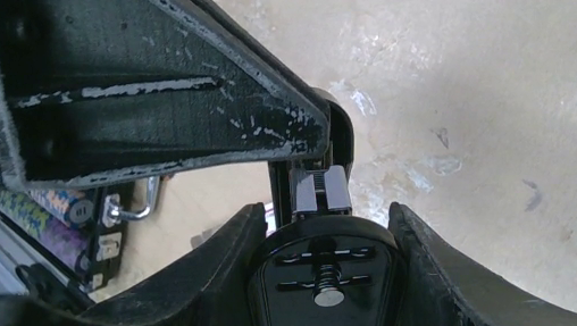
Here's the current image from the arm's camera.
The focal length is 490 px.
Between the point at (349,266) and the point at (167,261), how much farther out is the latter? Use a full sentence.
The point at (167,261) sits deeper in the scene than the point at (349,266), by 16.7 inches.
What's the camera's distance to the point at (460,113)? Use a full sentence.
The distance between the camera and the point at (460,113) comes out to 12.8 inches.
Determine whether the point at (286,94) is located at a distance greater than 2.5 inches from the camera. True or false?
true
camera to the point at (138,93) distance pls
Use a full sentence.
The camera sees the point at (138,93) at a depth of 5.0 inches.
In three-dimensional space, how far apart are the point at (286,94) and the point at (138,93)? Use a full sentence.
The real-world distance between the point at (286,94) and the point at (138,93) is approximately 1.5 inches.
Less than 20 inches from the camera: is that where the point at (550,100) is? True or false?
true
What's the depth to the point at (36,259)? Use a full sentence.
The camera is separated from the point at (36,259) by 25.9 inches.
